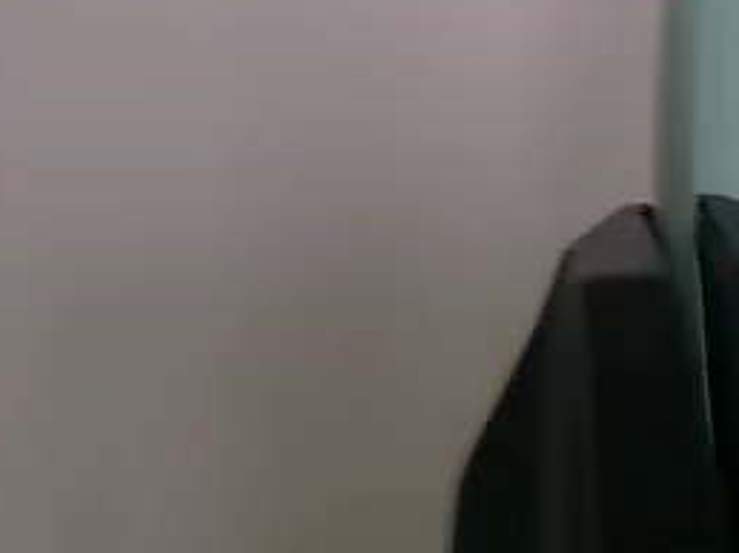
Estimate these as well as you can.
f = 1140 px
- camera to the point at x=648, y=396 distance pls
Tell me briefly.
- The depth is 7.2 cm.
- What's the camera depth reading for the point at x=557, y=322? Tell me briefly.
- 7.8 cm.
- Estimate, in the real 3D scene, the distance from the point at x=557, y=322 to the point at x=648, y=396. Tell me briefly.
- That's roughly 0.9 cm.
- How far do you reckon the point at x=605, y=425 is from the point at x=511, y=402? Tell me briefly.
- Roughly 0.6 cm in a straight line.
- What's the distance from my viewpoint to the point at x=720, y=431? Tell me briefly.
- That's 7.4 cm.
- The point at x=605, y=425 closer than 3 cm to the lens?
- No
